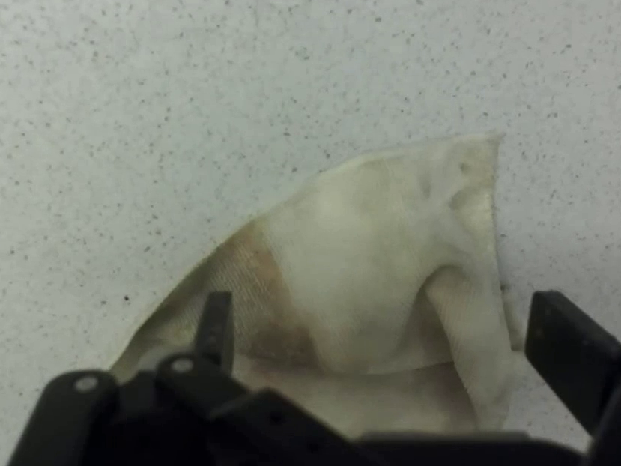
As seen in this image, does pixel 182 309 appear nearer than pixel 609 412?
No

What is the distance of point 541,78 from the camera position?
0.872ft

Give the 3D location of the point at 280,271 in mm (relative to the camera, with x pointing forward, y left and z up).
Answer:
(279, 16, -20)

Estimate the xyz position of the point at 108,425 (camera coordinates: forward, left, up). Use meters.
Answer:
(0.101, 0.038, -0.036)

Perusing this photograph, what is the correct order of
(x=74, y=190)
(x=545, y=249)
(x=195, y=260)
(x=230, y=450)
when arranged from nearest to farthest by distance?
(x=230, y=450) < (x=74, y=190) < (x=195, y=260) < (x=545, y=249)

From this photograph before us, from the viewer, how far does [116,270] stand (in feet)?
0.887

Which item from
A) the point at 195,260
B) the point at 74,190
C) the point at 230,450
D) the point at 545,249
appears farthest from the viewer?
the point at 545,249

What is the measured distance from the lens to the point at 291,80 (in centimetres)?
25.1

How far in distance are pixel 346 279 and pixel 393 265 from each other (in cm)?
2.4

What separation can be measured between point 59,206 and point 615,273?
0.288 m

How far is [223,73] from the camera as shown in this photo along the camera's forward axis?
9.67 inches

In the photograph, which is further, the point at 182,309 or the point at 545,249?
the point at 545,249

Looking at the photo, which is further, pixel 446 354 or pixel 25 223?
pixel 446 354

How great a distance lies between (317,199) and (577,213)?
13.4 cm

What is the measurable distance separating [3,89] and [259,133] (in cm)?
11.5

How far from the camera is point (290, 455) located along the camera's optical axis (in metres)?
0.083

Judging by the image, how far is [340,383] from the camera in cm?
30.3

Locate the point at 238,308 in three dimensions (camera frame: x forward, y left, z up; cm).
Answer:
(28.0, 3.7, -3.9)

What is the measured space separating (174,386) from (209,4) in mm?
182

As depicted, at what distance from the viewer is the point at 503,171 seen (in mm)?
279

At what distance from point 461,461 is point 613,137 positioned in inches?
9.45

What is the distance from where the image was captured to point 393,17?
0.811 feet

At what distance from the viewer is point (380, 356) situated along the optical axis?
280mm
